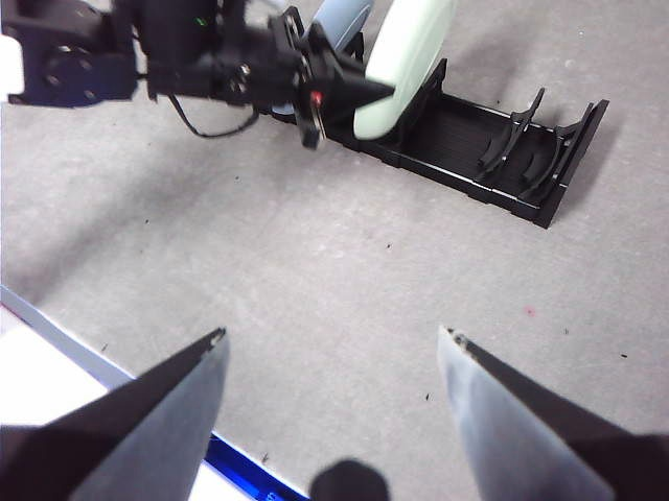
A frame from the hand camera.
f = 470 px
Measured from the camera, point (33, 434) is 5.6 cm away.
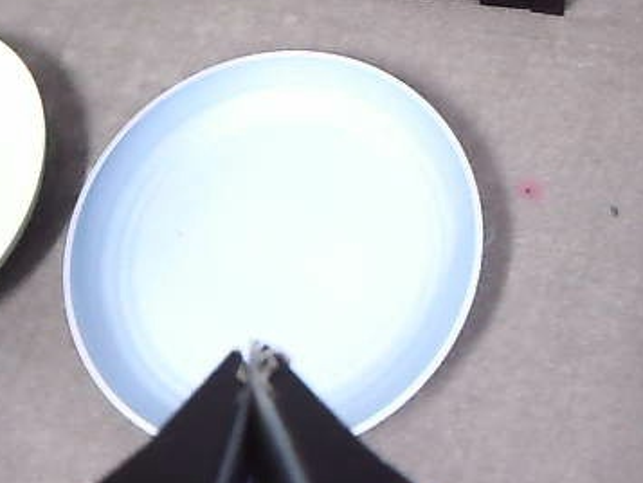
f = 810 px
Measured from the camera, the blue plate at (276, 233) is 40.1 cm away.
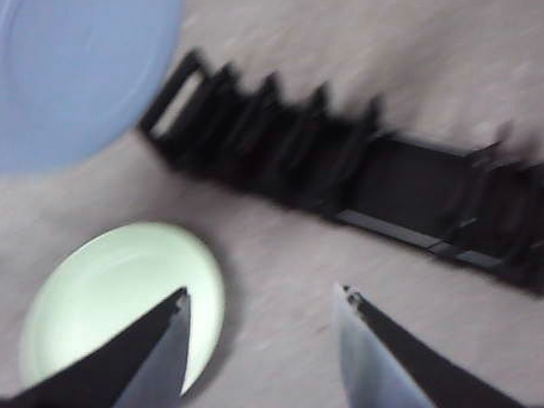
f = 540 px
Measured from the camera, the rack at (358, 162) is 53.4 cm away.
